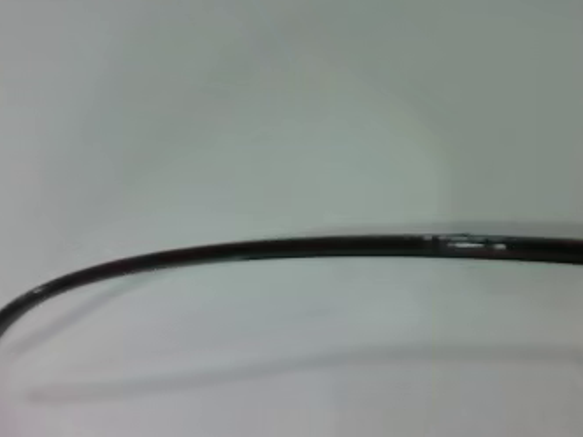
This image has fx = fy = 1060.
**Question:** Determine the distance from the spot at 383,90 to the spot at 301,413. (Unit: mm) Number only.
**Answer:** 71

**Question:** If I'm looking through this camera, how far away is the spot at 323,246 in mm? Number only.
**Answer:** 225

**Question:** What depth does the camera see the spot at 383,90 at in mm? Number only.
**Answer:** 231

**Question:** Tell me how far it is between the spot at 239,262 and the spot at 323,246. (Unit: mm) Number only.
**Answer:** 18

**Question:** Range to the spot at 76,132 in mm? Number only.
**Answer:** 242

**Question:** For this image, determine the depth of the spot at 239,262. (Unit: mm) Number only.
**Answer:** 228

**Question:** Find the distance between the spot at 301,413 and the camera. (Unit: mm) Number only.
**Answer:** 219

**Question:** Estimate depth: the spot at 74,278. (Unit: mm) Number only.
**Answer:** 234

